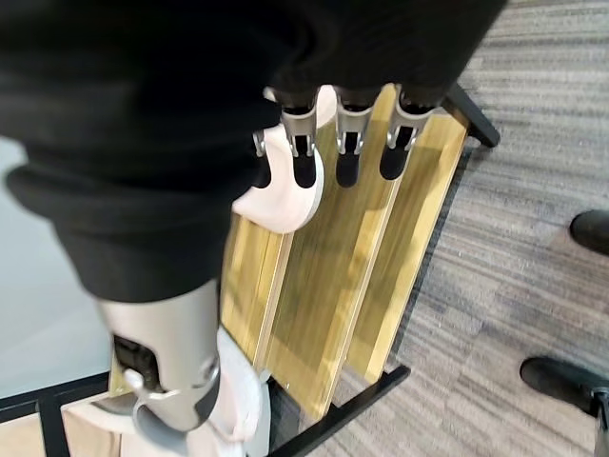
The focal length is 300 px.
Q1. How much distance separates the camera from the spot at pixel [396, 208]? (in cm) Return JSON.
A1. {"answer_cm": 56.8}

Q2. Estimate the distance from the camera to the spot at pixel [574, 367]. (in cm) Return JSON.
A2. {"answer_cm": 45.8}

Q3. When you look at this photo, can you tell me which of the two, the spot at pixel [460, 250] or the spot at pixel [531, 187], is positioned farther away from the camera that took it? Return JSON.
A3. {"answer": "spot at pixel [460, 250]"}

